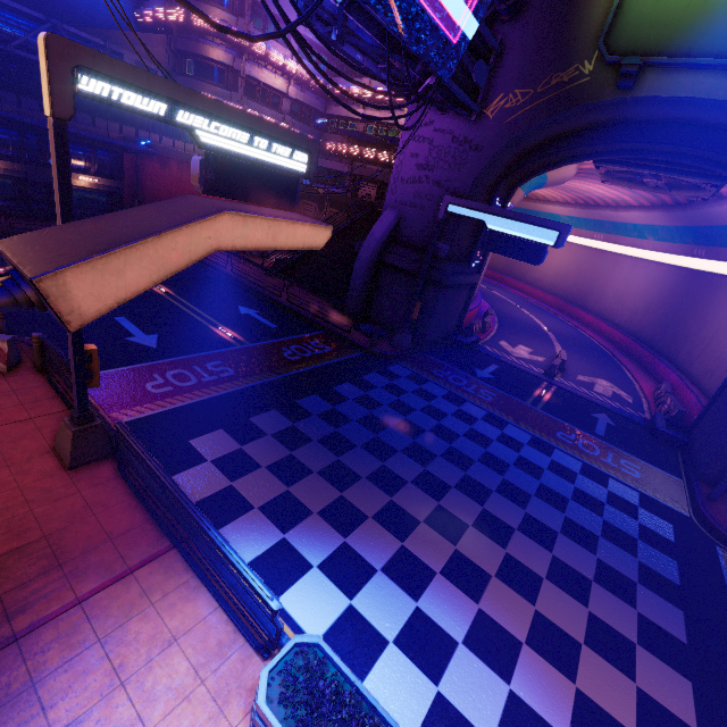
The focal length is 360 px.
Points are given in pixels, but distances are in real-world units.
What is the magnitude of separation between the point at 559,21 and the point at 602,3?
1395 millimetres

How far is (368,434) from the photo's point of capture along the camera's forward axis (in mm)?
11375

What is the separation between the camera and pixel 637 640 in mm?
7316

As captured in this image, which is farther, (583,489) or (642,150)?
(642,150)

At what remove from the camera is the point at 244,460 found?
906 centimetres

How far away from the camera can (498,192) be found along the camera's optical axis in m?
18.9

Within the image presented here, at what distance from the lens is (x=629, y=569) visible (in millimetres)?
8977

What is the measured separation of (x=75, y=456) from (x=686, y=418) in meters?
26.1

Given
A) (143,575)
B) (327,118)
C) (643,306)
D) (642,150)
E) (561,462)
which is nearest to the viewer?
(143,575)

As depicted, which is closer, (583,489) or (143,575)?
(143,575)

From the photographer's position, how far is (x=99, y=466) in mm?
7621

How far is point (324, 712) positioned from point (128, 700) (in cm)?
252

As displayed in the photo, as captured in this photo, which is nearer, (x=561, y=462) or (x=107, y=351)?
(x=107, y=351)

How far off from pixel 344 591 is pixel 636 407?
798 inches

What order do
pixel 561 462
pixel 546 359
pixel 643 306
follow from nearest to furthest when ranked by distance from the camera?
pixel 561 462, pixel 546 359, pixel 643 306

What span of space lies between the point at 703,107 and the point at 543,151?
5.77m

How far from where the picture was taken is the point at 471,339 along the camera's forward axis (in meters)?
22.3

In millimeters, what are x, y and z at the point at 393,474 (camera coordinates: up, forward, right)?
(-3042, 9984, 827)

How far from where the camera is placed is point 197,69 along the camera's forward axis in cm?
2828

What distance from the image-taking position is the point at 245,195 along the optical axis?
8.01 metres

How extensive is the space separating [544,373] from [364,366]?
11578 mm

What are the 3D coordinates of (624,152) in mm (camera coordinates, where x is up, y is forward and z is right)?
(9918, 17109, 12271)

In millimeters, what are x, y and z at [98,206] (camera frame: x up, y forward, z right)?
(11273, 26047, -19006)
